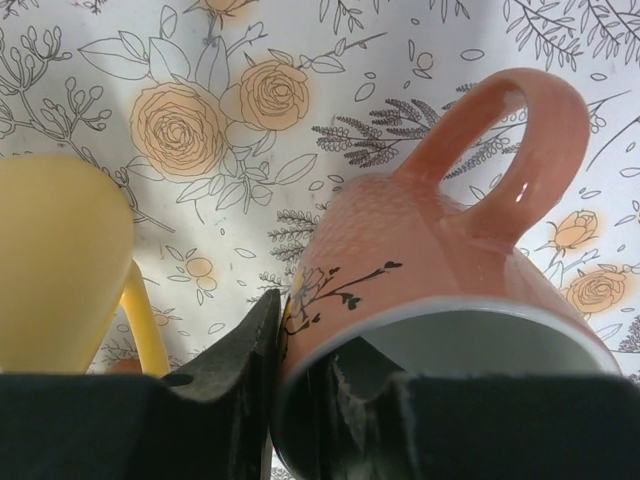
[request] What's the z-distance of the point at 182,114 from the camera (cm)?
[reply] 17cm
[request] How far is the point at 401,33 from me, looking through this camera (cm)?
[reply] 15cm
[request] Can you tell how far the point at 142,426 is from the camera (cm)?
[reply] 3cm
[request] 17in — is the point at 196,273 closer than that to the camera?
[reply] yes
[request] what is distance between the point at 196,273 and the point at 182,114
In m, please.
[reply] 0.08m
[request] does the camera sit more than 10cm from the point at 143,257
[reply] yes
